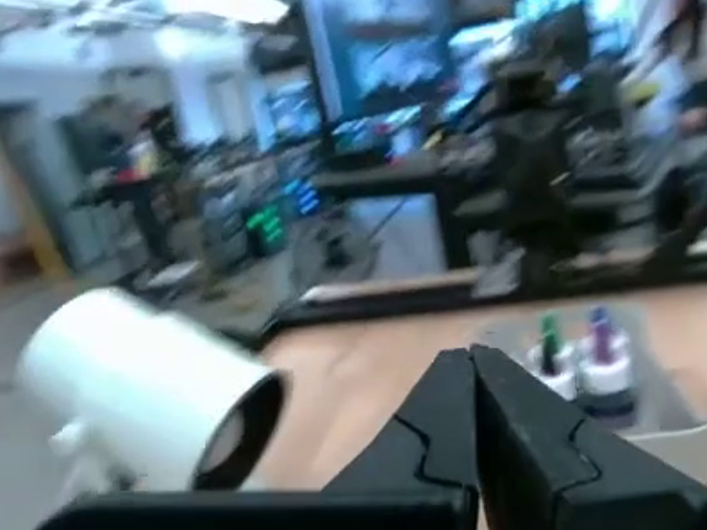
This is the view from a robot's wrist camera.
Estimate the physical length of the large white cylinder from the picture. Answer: I'd guess 17.5 cm.
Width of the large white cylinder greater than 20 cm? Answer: No.
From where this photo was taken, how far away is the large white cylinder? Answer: Somewhere near 36.3 cm.
